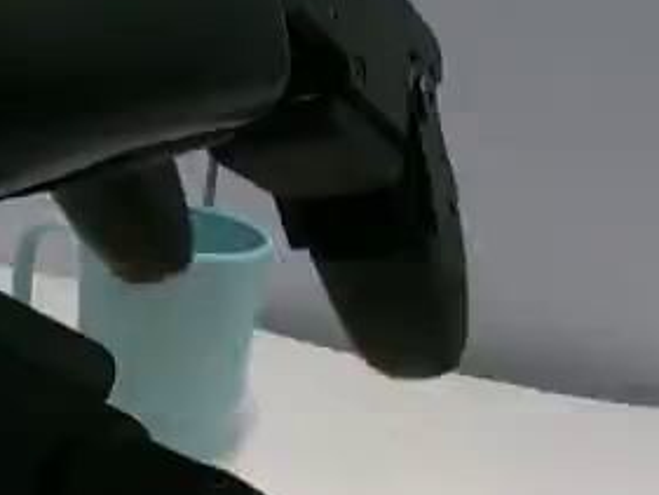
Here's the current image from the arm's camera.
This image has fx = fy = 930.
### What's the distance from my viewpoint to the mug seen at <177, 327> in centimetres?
33.0

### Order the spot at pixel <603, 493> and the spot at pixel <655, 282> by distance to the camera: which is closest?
spot at pixel <603, 493>

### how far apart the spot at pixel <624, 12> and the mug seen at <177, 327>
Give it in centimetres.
26.9

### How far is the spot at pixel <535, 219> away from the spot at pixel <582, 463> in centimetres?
14.4

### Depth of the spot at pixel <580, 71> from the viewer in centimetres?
46.6

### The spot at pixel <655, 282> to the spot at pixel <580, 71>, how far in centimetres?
12.2

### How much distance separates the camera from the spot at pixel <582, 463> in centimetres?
40.6

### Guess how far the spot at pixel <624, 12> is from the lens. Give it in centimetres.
45.3

